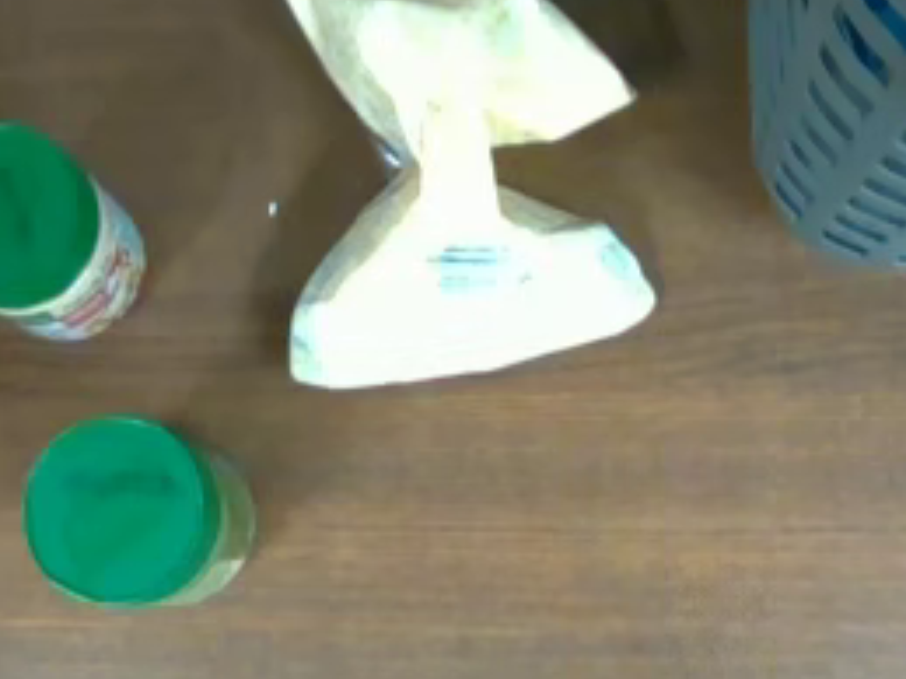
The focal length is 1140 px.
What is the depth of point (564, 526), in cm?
44.8
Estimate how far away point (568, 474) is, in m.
0.45
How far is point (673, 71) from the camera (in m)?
0.47
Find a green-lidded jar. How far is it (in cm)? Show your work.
Pixel: (138, 498)
Edges: (139, 421), (139, 603)
Size in the image = 603 - 421 = 182 px
Actual size ≈ 6.2 cm
Depth = focal length * actual size / size in the image = 1140 * 6.2 / 182 = 38.8 cm
